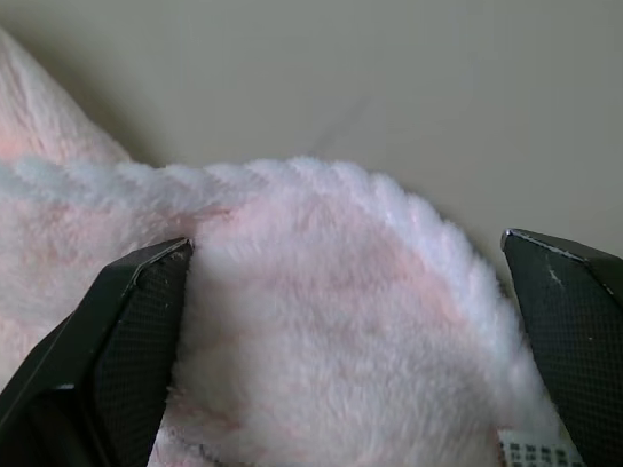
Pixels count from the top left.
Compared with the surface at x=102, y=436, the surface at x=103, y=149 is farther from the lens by 0.037 metres.
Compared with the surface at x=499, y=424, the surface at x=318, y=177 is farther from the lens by 0.020 metres.
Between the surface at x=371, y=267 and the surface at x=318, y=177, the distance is 0.023 metres.
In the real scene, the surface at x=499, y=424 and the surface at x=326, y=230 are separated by 0.048 metres, point to point.
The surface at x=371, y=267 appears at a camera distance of 0.095 metres.
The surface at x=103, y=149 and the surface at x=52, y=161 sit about 0.012 metres from each other.
